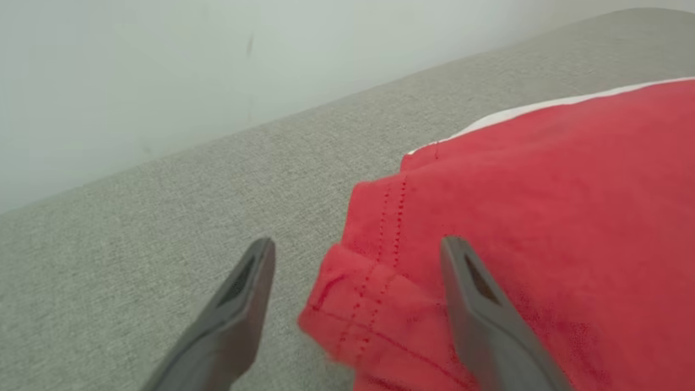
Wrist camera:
(1) What distance is there between the point at (x=304, y=257) and the point at (x=189, y=10)? In inches, please.
Solution: 11.7 inches
(2) depth from camera for the point at (x=268, y=85)
In inches, please.
Solution: 17.2 inches
(3) How far do you reckon the point at (x=678, y=100) is from the point at (x=317, y=8)? In inches, please.
Solution: 13.4 inches
(4) Please verify whether the lens is less than 10 inches from the point at (x=304, y=257). Write 1 for yes and 0 for no.
Solution: 1
(5) What depth would a depth sensor at the camera report for the point at (x=317, y=8)? In inches, please.
Solution: 16.7 inches
(6) How far back from the lens is the point at (x=19, y=139)? In inches, please.
Solution: 13.5 inches
